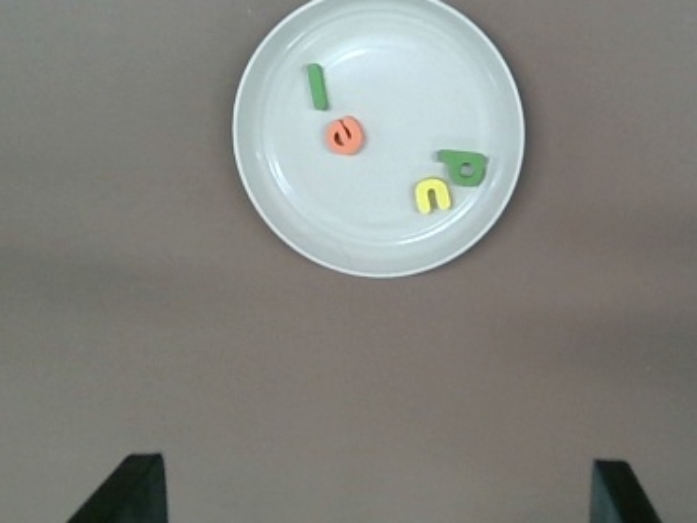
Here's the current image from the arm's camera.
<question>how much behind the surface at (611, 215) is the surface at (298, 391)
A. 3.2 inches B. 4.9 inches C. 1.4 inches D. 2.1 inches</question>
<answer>A. 3.2 inches</answer>
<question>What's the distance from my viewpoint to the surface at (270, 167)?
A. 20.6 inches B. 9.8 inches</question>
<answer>A. 20.6 inches</answer>
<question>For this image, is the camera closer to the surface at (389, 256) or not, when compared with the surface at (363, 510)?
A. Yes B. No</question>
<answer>A. Yes</answer>
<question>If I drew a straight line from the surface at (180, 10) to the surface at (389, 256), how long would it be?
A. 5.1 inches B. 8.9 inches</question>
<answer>B. 8.9 inches</answer>
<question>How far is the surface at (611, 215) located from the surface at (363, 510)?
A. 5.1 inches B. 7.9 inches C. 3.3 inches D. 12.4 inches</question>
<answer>D. 12.4 inches</answer>
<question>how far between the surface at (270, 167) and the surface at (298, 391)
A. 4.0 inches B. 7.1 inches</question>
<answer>B. 7.1 inches</answer>
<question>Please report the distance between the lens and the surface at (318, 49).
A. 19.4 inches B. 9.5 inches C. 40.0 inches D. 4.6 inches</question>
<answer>A. 19.4 inches</answer>
